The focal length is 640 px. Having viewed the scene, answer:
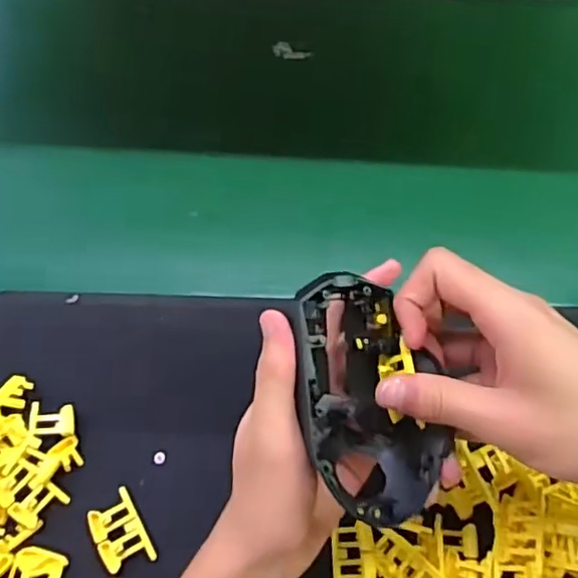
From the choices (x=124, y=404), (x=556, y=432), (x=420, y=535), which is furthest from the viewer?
(x=124, y=404)

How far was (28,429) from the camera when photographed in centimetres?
40.2

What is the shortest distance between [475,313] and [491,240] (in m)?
0.482

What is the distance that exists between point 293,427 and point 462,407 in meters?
0.078

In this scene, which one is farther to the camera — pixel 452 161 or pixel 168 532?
pixel 452 161

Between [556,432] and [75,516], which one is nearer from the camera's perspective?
[556,432]

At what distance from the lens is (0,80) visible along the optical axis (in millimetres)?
787

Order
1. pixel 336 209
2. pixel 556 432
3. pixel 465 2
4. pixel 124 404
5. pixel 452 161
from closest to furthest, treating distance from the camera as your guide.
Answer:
pixel 556 432, pixel 124 404, pixel 465 2, pixel 452 161, pixel 336 209

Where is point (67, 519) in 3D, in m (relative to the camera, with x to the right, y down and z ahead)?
(-0.128, 0.135, 0.390)

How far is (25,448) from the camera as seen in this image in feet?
1.303

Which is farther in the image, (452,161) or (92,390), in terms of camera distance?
(452,161)

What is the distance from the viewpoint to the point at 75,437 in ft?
1.323

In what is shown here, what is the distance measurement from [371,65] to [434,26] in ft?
0.277

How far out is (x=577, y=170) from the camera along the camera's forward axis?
0.657m

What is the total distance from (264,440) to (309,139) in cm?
55.0

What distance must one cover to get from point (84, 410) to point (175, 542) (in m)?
0.099

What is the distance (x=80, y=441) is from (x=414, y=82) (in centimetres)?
52.9

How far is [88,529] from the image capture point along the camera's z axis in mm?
380

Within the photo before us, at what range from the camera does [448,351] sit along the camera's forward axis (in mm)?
335

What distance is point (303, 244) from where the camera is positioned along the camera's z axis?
0.846 m

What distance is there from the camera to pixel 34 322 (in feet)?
1.424

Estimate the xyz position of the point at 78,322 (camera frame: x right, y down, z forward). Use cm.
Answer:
(-13.7, 2.1, 43.2)

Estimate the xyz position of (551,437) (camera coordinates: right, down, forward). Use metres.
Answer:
(0.114, 0.064, 0.272)
